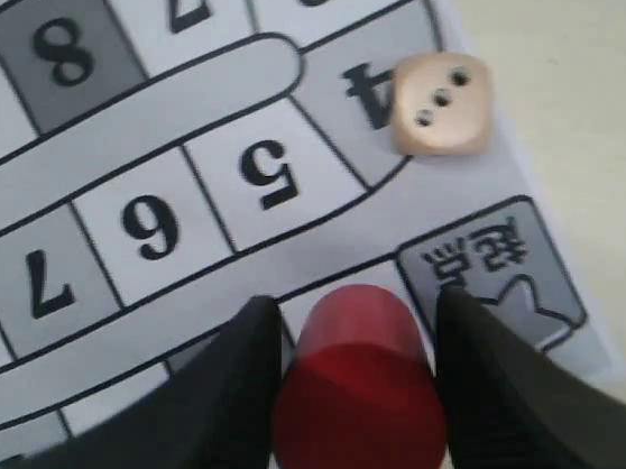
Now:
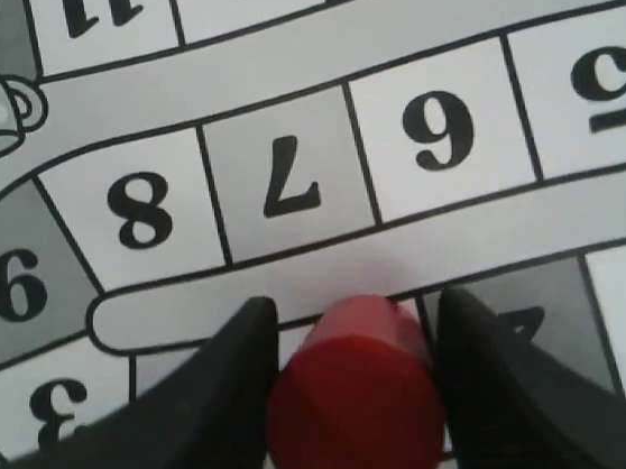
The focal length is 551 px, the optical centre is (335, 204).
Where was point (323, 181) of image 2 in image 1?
[73, 282]
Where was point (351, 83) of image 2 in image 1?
[74, 200]
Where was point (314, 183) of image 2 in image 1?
[66, 285]
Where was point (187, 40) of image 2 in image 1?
out of view
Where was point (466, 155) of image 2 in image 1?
[176, 243]
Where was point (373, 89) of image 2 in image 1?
[92, 202]
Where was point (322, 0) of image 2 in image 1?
[35, 137]
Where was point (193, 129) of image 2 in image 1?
out of view
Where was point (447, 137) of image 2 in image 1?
[159, 231]
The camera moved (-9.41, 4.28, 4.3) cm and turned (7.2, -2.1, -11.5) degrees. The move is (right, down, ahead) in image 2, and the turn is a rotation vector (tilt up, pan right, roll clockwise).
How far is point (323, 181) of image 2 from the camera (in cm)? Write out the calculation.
Same point in image 1: (73, 282)
Lens distortion: small
Corrected for the turn = (73, 282) rotated by (-7.2, 2.1, 11.5) degrees = (75, 299)
Disparity in x = 75 - 323 = -248 px
Pixels from centre = 75 - 335 = -260 px
Depth = (focal length * move right - pixels from centre * move ahead) / disparity = (551 * (-9.41) - (-260) * 4.3) / (-248) = (-5184.91 - (-1118)) / (-248) = -4066.91 / (-248) = 16.4 cm
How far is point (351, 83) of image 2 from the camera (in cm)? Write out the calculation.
Same point in image 1: (74, 200)
Lens distortion: small
Corrected for the turn = (74, 200) rotated by (-7.2, 2.1, 11.5) degrees = (97, 219)
Disparity in x = 97 - 351 = -254 px
Pixels from centre = 97 - 335 = -238 px
Depth = (focal length * move right - pixels from centre * move ahead) / disparity = (551 * (-9.41) - (-238) * 4.3) / (-254) = (-5184.91 - (-1023.4)) / (-254) = -4161.51 / (-254) = 16.4 cm
